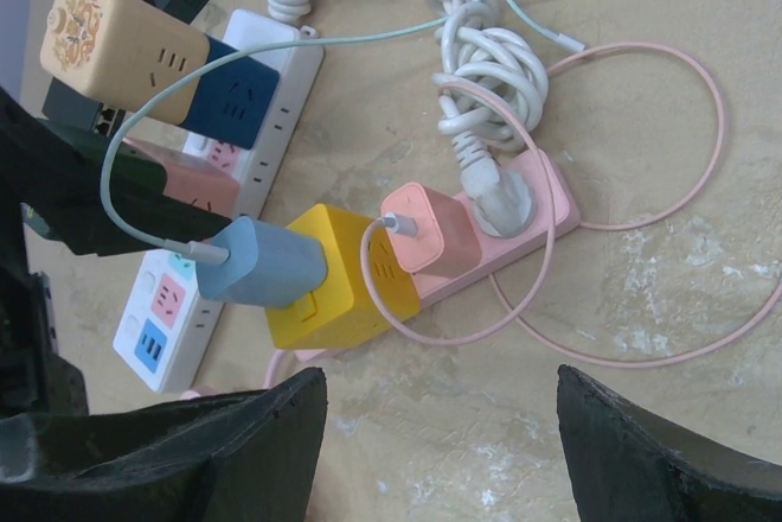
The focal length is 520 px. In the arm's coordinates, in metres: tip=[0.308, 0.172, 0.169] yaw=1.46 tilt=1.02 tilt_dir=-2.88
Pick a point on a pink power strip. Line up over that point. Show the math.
Pink power strip: at (504, 252)
Spot straight below the gripper: (583, 365)
Gap right in the picture ≈ -0.032 m
Gap up in the picture ≈ 0.059 m
Picture right, in the arm's axes = (cos(yaw), sin(yaw)) = (cos(1.46), sin(1.46)) = (0.111, 0.994)
Picture up, in the arm's axes = (-sin(yaw), cos(yaw)) = (-0.994, 0.111)
Move = gap right · picture right + gap up · picture up = -0.032 · (0.111, 0.994) + 0.059 · (-0.994, 0.111) = (-0.062, -0.025) m
Goal = tip + move = (0.308, 0.172) + (-0.062, -0.025) = (0.246, 0.147) m
Distance to move = √((-0.062)² + (-0.025)²) = 0.067 m
Lined up before moving (within 0.02 m)? 0.067 ≥ 0.02, so no
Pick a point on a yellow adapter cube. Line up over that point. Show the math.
Yellow adapter cube: at (333, 319)
Spot straight below the gripper: (583, 365)
Gap right in the picture ≈ -0.097 m
Gap up in the picture ≈ 0.022 m
Picture right, in the arm's axes = (cos(yaw), sin(yaw)) = (cos(1.46), sin(1.46)) = (0.111, 0.994)
Picture up, in the arm's axes = (-sin(yaw), cos(yaw)) = (-0.994, 0.111)
Move = gap right · picture right + gap up · picture up = -0.097 · (0.111, 0.994) + 0.022 · (-0.994, 0.111) = (-0.033, -0.094) m
Goal = tip + move = (0.308, 0.172) + (-0.033, -0.094) = (0.275, 0.078) m
Distance to move = √((-0.033)² + (-0.094)²) = 0.100 m
Lined up before moving (within 0.02 m)? 0.100 ≥ 0.02, so no
